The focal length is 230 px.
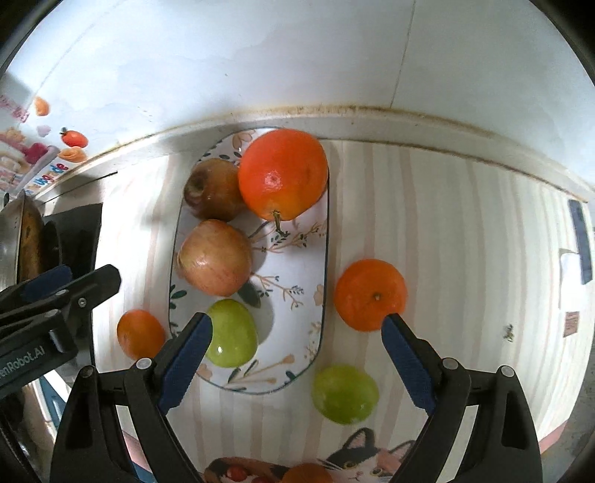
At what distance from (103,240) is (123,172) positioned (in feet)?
0.40

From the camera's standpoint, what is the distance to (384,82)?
0.16m

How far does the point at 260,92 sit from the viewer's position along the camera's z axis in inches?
7.46

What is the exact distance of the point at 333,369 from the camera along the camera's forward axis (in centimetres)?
17.8

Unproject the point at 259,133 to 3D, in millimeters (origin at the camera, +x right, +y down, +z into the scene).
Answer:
(-40, -133, 233)

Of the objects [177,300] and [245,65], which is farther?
[177,300]

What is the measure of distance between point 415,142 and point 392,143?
1.13 inches

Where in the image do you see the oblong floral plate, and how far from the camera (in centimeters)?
(297, 256), 22.1 centimeters

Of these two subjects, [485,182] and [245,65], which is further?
[485,182]

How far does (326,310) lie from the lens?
8.56 inches

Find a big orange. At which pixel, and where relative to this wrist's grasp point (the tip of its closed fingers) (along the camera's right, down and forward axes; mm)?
(282,172), offset (-10, -96, 36)

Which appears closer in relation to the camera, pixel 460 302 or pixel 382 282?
pixel 382 282

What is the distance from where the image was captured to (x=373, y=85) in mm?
166

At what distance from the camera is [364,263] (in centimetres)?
18.4

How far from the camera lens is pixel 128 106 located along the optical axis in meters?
0.18

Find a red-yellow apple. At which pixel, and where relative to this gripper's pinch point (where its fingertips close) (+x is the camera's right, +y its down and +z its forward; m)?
(215, 256), offset (-0.064, -0.033, 0.046)

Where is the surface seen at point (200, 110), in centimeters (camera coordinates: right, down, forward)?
(-10.8, -16.3, 21.1)

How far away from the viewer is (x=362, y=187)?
231 mm

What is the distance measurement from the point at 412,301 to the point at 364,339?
0.203ft

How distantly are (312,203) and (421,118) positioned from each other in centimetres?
16.0

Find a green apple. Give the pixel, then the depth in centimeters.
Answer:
[234, 333], 17.1 centimeters

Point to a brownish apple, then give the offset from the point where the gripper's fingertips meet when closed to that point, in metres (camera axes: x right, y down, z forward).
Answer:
[214,189], offset (-0.072, -0.091, 0.058)
